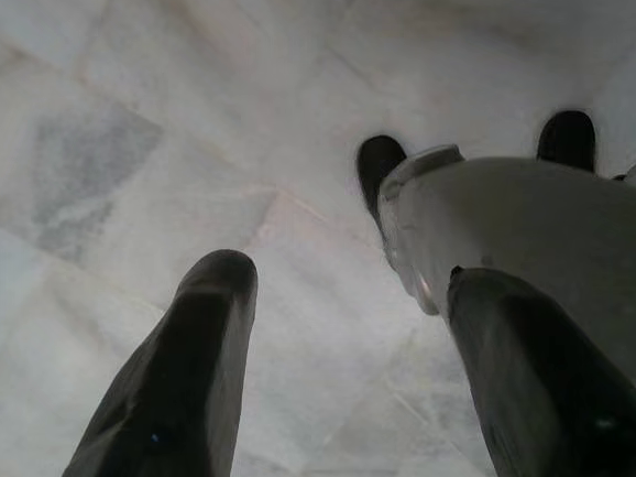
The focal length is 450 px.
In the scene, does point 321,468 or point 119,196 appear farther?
point 321,468

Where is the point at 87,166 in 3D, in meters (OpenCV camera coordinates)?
(-0.322, -0.100, 0.619)

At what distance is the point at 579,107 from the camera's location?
564mm

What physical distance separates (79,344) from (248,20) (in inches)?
21.05

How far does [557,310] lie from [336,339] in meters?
0.596

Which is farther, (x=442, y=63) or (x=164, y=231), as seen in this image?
(x=164, y=231)

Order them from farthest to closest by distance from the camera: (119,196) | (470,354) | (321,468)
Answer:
(321,468), (119,196), (470,354)

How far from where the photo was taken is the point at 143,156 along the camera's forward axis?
24.08 inches

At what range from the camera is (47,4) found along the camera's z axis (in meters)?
0.570

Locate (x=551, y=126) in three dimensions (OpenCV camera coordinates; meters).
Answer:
(0.296, -0.142, 0.566)

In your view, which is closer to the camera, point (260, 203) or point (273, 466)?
point (260, 203)

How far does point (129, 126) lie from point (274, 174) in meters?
0.208

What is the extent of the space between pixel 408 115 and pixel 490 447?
541mm

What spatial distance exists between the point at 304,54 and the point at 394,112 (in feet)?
0.452

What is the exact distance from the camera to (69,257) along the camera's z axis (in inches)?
25.71

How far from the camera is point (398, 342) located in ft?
2.135

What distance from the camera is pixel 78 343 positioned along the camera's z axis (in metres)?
0.686

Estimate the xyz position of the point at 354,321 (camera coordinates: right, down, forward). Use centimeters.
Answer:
(5.3, 11.8, 64.8)

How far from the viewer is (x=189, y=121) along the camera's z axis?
1.957ft

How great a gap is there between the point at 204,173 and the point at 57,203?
22.1 cm

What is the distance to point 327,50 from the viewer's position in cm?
56.6

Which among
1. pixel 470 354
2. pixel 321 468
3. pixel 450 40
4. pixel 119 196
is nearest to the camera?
pixel 470 354

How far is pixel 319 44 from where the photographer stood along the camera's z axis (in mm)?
565
